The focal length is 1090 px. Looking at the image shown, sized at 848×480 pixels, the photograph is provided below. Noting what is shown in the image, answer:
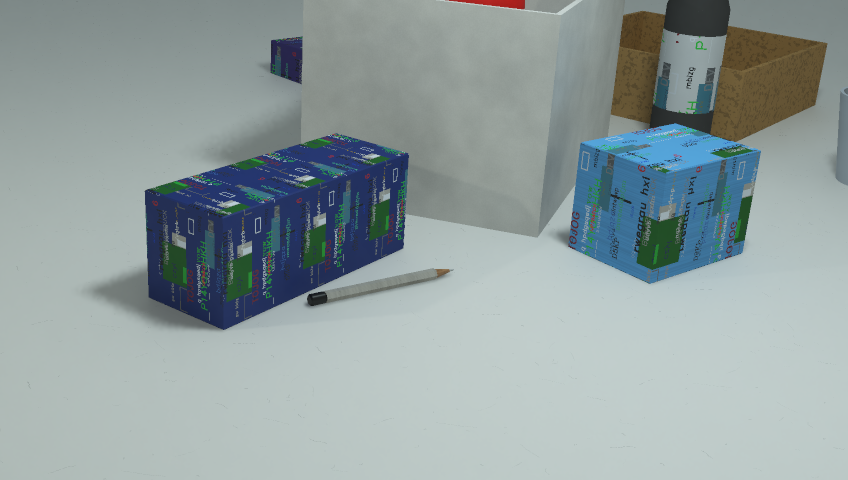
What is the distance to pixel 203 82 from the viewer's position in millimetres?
1214

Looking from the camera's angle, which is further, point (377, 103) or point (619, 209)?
point (377, 103)

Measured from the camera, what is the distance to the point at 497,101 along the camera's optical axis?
80.7cm

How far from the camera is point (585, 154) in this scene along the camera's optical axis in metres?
0.786

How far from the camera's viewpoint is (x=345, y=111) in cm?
85.1

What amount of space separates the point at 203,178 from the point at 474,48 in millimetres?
231

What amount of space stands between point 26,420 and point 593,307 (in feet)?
1.180

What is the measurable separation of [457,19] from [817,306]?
32.5 centimetres

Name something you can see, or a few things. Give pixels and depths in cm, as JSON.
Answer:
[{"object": "box", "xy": [662, 200], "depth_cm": 73.9}]

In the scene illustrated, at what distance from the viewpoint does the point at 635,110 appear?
3.838ft

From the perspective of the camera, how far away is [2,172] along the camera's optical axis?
2.945 feet

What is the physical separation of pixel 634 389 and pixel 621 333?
0.071 metres

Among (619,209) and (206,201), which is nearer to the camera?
(206,201)

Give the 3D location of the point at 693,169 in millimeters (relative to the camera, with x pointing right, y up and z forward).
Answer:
(186, 49, 750)

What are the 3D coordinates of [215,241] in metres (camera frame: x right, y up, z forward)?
(-0.123, -0.001, 0.640)

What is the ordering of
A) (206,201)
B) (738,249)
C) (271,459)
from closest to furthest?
(271,459), (206,201), (738,249)

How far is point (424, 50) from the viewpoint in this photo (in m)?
0.812

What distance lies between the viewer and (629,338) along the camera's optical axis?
681 mm
